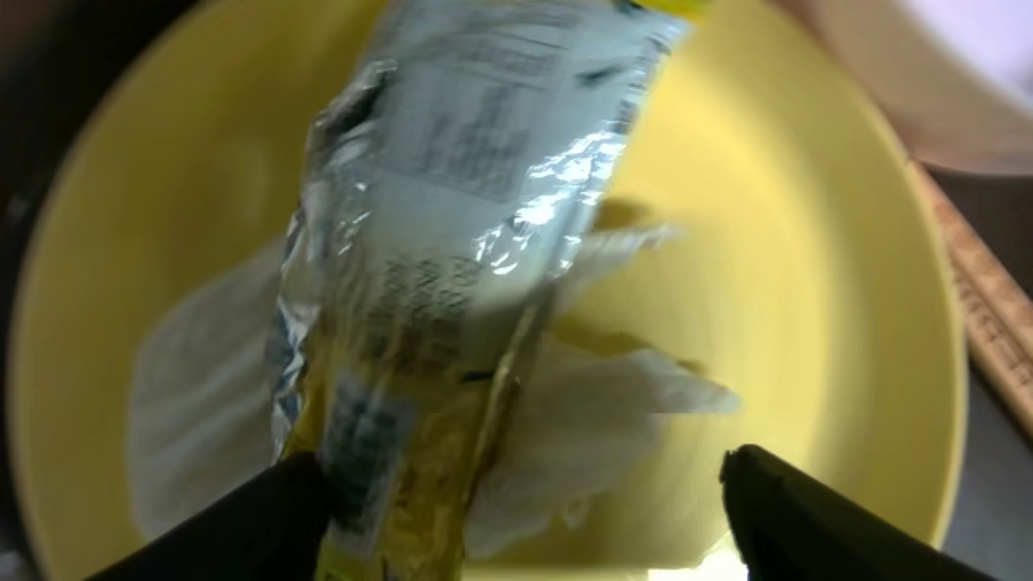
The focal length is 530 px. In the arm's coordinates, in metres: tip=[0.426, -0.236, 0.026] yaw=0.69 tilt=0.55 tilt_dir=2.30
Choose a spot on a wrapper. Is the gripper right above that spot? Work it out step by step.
Wrapper: at (417, 346)
Where the gripper would land: (518, 456)
Error right in the image ≈ -0.015 m
Error up in the image ≈ 0.024 m
Image right, in the arm's axes = (cos(yaw), sin(yaw)) = (cos(0.69), sin(0.69)) = (0.771, 0.637)
Image up, in the arm's axes = (-sin(yaw), cos(yaw)) = (-0.637, 0.771)
Move = error right · image right + error up · image up = -0.015 · (0.771, 0.637) + 0.024 · (-0.637, 0.771) = (-0.027, 0.009) m
New position = tip + move = (0.426, -0.236) + (-0.027, 0.009) = (0.399, -0.227) m
Length of the move = √((-0.027)² + 0.009²) = 0.028 m
Lined up (within 0.02 m)? 0.028 ≥ 0.02, so no
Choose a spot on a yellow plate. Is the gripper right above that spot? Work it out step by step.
Yellow plate: at (794, 297)
Where the gripper would land: (518, 456)
Error right in the image ≈ 0.061 m
Error up in the image ≈ 0.036 m
Image right, in the arm's axes = (cos(yaw), sin(yaw)) = (cos(0.69), sin(0.69)) = (0.771, 0.637)
Image up, in the arm's axes = (-sin(yaw), cos(yaw)) = (-0.637, 0.771)
Move = error right · image right + error up · image up = 0.061 · (0.771, 0.637) + 0.036 · (-0.637, 0.771) = (0.024, 0.067) m
New position = tip + move = (0.426, -0.236) + (0.024, 0.067) = (0.450, -0.169) m
Length of the move = √(0.024² + 0.067²) = 0.071 m
Lined up (within 0.02 m)? 0.071 ≥ 0.02, so no
